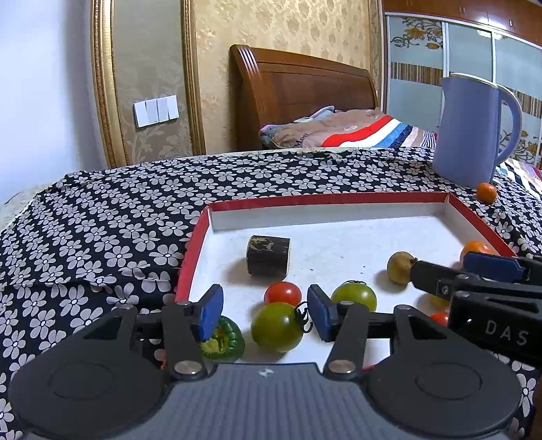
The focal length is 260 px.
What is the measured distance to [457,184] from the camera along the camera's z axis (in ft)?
1.43

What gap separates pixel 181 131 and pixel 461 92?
92.1 centimetres

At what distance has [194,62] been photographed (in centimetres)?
84.7

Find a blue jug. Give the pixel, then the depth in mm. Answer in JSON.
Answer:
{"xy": [473, 129], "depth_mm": 388}

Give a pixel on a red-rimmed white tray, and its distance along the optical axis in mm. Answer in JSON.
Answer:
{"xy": [194, 253], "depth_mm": 216}

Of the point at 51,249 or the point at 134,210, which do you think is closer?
the point at 51,249

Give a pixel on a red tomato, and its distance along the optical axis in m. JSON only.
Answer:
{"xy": [283, 293], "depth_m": 0.175}

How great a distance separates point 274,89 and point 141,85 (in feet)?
2.21

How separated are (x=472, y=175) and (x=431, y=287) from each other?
0.45m

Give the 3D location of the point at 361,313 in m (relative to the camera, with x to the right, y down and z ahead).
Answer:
(0.034, 0.035, 0.091)

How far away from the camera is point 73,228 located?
12.15 inches

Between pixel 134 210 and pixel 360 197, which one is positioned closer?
pixel 360 197

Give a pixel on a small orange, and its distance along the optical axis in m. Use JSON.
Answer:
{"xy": [486, 193], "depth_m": 0.355}

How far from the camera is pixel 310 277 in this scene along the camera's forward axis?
0.23 m

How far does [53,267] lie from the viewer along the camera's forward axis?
0.764ft

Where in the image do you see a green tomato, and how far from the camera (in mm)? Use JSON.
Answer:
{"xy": [277, 327], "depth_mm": 145}

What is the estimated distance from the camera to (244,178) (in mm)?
431

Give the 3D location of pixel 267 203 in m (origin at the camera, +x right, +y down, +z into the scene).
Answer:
(-0.004, -0.017, 0.281)

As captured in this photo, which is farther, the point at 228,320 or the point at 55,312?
the point at 55,312

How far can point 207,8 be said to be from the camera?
0.84 metres

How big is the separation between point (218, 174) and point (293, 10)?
1.47 meters

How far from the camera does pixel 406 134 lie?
1.64m
